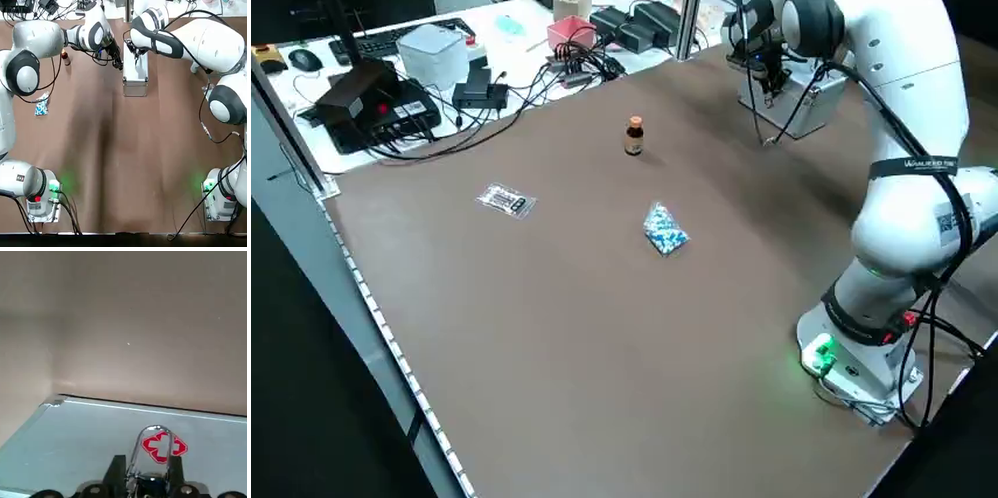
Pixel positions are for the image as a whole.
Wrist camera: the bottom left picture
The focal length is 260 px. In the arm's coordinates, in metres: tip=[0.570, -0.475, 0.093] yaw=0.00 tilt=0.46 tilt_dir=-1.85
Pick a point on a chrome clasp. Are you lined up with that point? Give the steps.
Chrome clasp: at (147, 484)
Spot straight below the gripper: (148, 469)
Offset right in the picture ≈ 0.002 m
Offset up in the picture ≈ 0.002 m
Picture right, in the arm's axes = (cos(yaw), sin(yaw)) = (cos(0.00), sin(0.00)) = (1.000, 0.000)
Picture up, in the arm's axes = (-sin(yaw), cos(yaw)) = (0.000, 1.000)
Move = offset right × picture right + offset up × picture up = 0.002 × (1.000, 0.000) + 0.002 × (0.000, 1.000) = (0.002, 0.002) m
New position = tip + move = (0.570, -0.475) + (0.002, 0.002) = (0.572, -0.473) m
Length of the move = √(0.002² + 0.002²) = 0.003 m
Lined up (within 0.02 m)? 0.003 < 0.02, so yes
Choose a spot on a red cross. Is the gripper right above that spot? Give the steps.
Red cross: at (165, 448)
Spot straight below the gripper: (148, 469)
Offset right in the picture ≈ 0.006 m
Offset up in the picture ≈ -0.016 m, ignoring height (the point only appears above the landing spot because of the viewpoint)
Picture right, in the arm's axes = (cos(yaw), sin(yaw)) = (cos(0.00), sin(0.00)) = (1.000, 0.000)
Picture up, in the arm's axes = (-sin(yaw), cos(yaw)) = (0.000, 1.000)
Move = offset right × picture right + offset up × picture up = 0.006 × (1.000, 0.000) + (-0.016) × (0.000, 1.000) = (0.006, -0.016) m
New position = tip + move = (0.570, -0.475) + (0.006, -0.016) = (0.576, -0.491) m
Length of the move = √(0.006² + (-0.016)²) = 0.017 m
Lined up (within 0.02 m)? 0.017 < 0.02, so yes
